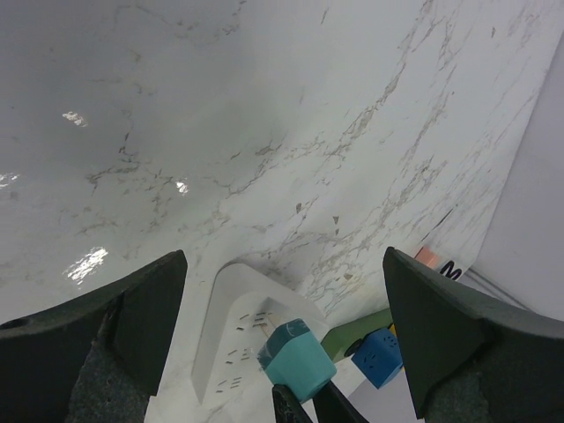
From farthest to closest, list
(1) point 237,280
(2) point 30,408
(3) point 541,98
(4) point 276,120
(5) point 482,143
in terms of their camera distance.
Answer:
(3) point 541,98 → (5) point 482,143 → (1) point 237,280 → (4) point 276,120 → (2) point 30,408

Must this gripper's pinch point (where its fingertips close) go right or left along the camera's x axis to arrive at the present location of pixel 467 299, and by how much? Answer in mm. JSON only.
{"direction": "right", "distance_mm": 49}

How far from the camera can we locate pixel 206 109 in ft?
0.581

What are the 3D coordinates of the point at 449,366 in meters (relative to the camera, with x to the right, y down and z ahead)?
(0.042, 0.040, 0.088)

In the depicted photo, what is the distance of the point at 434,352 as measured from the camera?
0.319ft

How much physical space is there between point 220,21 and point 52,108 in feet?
0.264

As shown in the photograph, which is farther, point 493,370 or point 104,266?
point 104,266

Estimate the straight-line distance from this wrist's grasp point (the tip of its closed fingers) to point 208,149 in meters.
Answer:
0.080

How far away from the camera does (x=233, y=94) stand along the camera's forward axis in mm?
182

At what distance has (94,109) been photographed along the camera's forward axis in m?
0.143

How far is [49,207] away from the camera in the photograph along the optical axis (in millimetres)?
154

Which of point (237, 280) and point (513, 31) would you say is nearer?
point (237, 280)

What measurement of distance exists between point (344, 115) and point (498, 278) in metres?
0.937

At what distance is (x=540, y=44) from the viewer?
1.336 ft

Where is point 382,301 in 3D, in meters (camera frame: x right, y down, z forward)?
(0.166, 0.153, 0.595)

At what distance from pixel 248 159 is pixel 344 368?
24.12 inches

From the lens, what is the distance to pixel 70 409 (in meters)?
0.073

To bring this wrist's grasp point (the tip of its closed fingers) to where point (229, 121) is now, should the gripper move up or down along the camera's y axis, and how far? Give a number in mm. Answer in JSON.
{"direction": "up", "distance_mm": 69}

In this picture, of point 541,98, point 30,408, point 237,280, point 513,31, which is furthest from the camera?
point 541,98

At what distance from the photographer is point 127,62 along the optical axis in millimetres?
141

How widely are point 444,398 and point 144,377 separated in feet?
0.286

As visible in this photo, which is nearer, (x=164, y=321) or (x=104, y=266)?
(x=164, y=321)

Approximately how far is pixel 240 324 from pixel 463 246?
68.1cm

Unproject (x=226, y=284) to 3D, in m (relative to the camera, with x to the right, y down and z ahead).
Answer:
(-0.043, 0.052, 0.251)

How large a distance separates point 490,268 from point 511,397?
1.048 metres

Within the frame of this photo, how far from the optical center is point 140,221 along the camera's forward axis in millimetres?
189

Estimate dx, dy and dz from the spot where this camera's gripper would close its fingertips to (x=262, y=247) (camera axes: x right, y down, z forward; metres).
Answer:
(-0.018, 0.009, 0.127)
